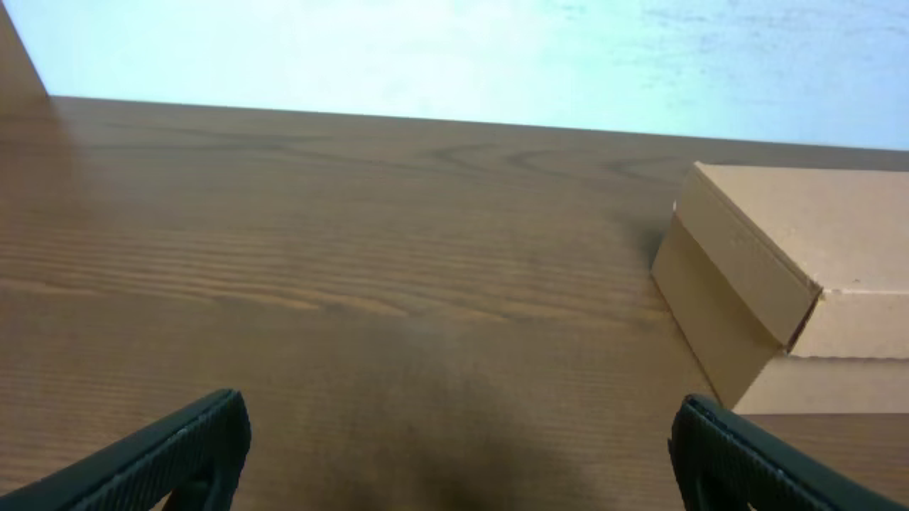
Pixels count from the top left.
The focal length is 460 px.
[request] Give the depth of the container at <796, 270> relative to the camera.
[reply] about 22.0cm
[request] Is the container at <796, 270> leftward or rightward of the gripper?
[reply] right
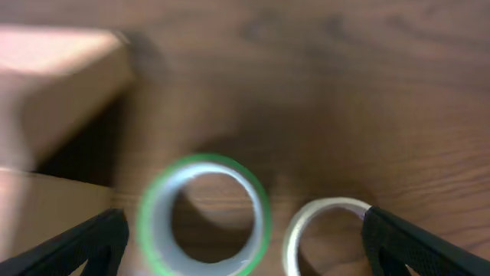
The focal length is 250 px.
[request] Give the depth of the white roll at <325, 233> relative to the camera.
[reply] about 21.0cm
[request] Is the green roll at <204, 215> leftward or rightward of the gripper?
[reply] left
